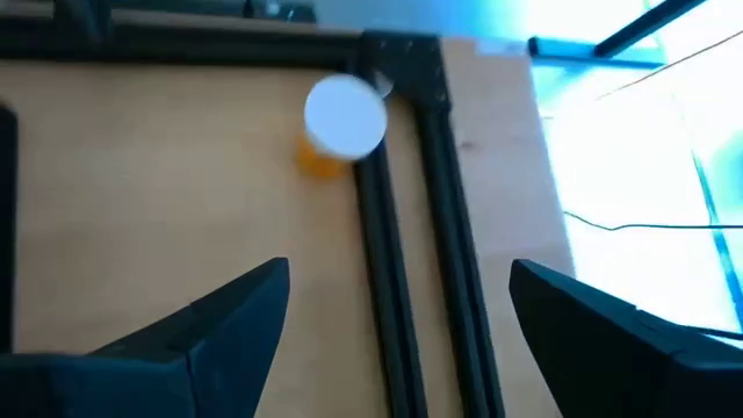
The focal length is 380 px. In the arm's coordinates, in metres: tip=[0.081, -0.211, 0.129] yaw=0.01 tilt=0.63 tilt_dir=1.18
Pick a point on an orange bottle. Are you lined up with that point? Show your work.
Orange bottle: at (338, 125)
Going straight down, the gripper lands at: (324, 280)
Gap right in the image ≈ -0.005 m, after correcting for the viewing angle (in raw pixels, the point is right of the landing spot)
Gap up in the image ≈ 0.079 m
Image right, in the arm's axes = (cos(yaw), sin(yaw)) = (cos(0.01), sin(0.01)) = (1.000, 0.010)
Image up, in the arm's axes = (-sin(yaw), cos(yaw)) = (-0.010, 1.000)
Move = gap right * image right + gap up * image up = -0.005 * (1.000, 0.010) + 0.079 * (-0.010, 1.000) = (-0.006, 0.079) m
Target = tip + move = (0.081, -0.211) + (-0.006, 0.079) = (0.075, -0.132) m
Length of the move = sqrt((-0.006)^2 + 0.079^2) = 0.079 m
Lined up (within 0.02 m)? 0.079 >= 0.02, so no
